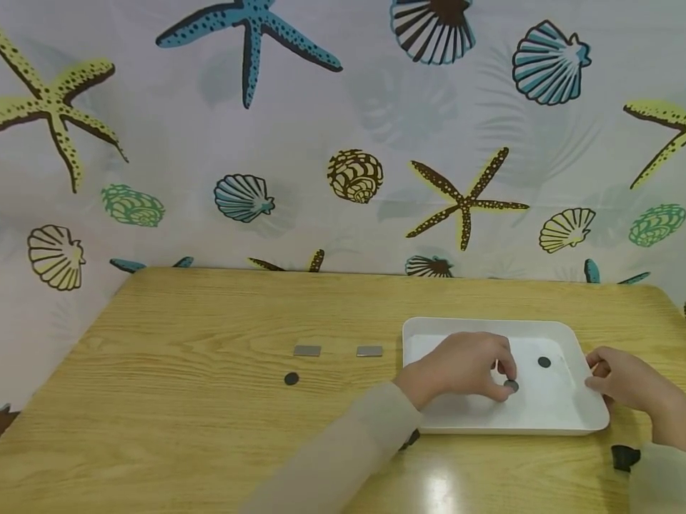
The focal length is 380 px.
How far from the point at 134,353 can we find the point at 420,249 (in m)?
0.470

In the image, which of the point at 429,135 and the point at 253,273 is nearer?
the point at 429,135

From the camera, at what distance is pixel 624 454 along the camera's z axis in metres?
0.382

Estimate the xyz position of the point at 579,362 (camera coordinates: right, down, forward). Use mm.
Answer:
(366, 183, 538)

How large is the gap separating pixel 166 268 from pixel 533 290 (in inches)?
27.09

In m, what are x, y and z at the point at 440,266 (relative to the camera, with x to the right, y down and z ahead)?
(0.180, 0.020, 0.685)

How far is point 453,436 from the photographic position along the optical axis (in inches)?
18.84

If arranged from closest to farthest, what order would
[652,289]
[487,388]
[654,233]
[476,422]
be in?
1. [487,388]
2. [476,422]
3. [654,233]
4. [652,289]

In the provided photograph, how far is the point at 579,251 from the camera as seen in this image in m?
0.626

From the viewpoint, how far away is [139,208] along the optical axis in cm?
66.1

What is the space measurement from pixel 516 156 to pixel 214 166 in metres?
0.429

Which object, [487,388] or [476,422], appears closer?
[487,388]

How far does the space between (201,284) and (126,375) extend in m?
0.200

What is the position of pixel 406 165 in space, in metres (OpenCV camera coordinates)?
(0.092, -0.147, 0.544)

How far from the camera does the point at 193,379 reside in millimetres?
573

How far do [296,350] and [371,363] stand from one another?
115 millimetres

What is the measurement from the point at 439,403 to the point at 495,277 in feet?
1.008

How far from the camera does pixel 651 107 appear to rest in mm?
433

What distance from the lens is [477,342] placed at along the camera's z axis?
44.5cm

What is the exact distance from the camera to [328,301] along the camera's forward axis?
673 millimetres

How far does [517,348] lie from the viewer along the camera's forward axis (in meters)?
0.571

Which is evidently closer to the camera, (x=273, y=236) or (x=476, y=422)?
(x=476, y=422)

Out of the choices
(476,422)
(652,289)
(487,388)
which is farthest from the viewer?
(652,289)
